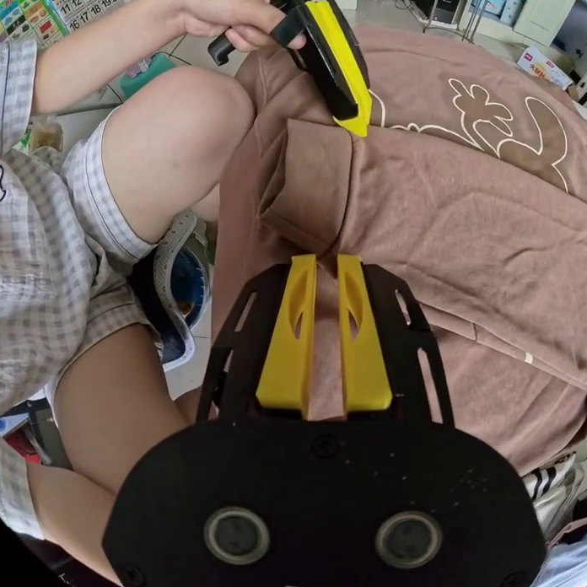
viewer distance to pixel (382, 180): 194 mm
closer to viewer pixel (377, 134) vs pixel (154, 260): pixel (377, 134)
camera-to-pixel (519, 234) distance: 175 mm
